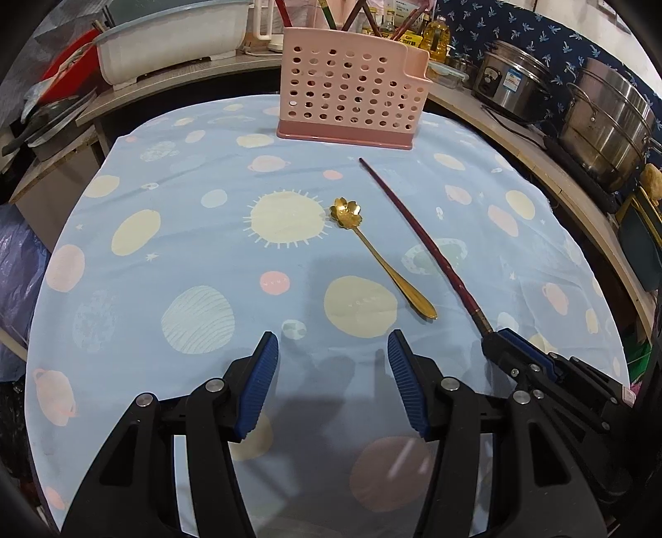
Judging by eye, the point at (x=137, y=410) is 6 cm from the camera.
The camera sees the point at (x=199, y=74) at a depth of 36 cm.
From where the picture was taken, the point at (x=369, y=60) is about 21 cm away.
The point at (x=291, y=157) and the point at (x=293, y=472) differ in depth, and the closer of them is the point at (x=293, y=472).
Looking at the point at (x=429, y=330) and the point at (x=489, y=425), what sits nearer the lens is the point at (x=489, y=425).
The distance from the point at (x=293, y=472) to the point at (x=199, y=74) is 62 cm.
